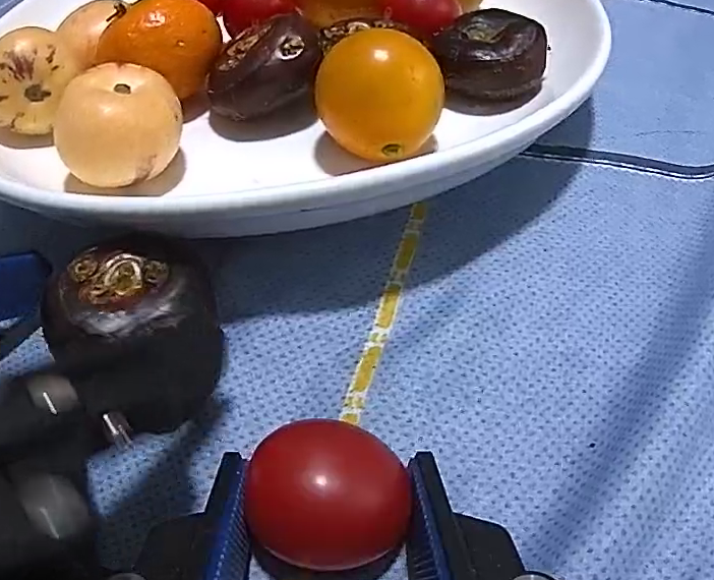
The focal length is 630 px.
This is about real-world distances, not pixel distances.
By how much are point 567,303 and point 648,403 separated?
0.120ft

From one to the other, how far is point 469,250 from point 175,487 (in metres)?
0.100

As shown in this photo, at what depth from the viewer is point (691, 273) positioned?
15.9 cm

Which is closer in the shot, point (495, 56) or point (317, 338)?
point (317, 338)

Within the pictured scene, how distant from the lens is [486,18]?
0.204m

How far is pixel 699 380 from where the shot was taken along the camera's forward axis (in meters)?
0.134

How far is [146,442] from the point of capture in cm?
13.8

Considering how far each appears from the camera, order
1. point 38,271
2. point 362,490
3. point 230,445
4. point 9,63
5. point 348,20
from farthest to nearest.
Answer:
1. point 348,20
2. point 9,63
3. point 38,271
4. point 230,445
5. point 362,490

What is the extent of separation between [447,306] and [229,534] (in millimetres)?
86

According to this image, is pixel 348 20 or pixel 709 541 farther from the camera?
pixel 348 20

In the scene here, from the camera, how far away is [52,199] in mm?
139

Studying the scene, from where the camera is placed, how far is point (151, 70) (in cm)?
17.7

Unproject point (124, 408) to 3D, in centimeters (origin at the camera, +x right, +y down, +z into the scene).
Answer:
(-3.7, 1.9, 9.4)

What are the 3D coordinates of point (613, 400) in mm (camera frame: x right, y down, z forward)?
(60, 25, 137)

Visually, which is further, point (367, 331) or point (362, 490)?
point (367, 331)

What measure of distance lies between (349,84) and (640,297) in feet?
0.320

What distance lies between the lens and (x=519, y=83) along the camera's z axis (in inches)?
7.62

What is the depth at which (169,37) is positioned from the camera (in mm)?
188

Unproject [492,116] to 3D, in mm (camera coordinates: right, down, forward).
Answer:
(45, -57, 199)

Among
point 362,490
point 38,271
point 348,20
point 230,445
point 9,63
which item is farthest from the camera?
point 348,20

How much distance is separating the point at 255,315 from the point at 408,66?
3.11 inches

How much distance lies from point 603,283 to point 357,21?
0.400 feet

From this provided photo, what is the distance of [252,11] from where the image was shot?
8.82 inches
